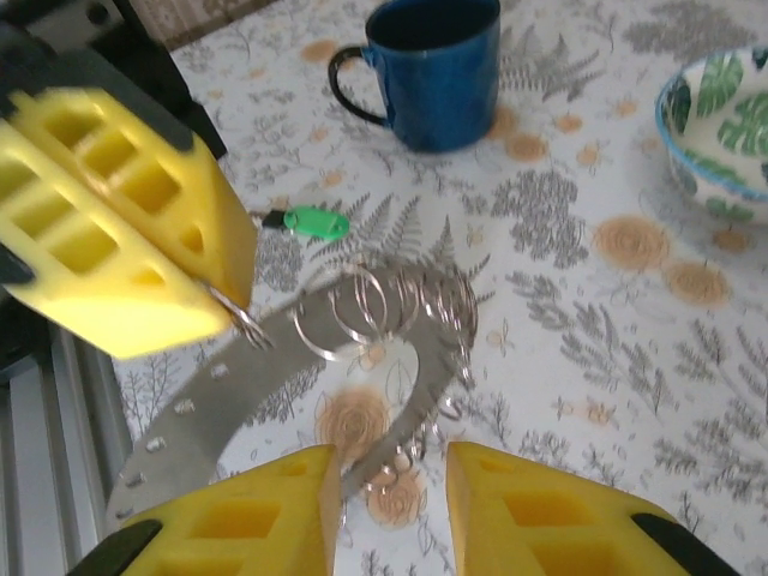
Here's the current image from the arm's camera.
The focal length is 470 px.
(1) My fingers vs the blue mug: how far apart, left to right, in mm?
Solution: Right by 29 mm
(2) Is the gripper lined up with the green-headed key to within 20 mm? Reply YES or NO.
Solution: NO
(3) How much should the hand move in the plane perpendicular to the gripper's axis to point right at the green-patterned bowl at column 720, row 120, in mm?
Solution: Right by 211 mm and up by 44 mm
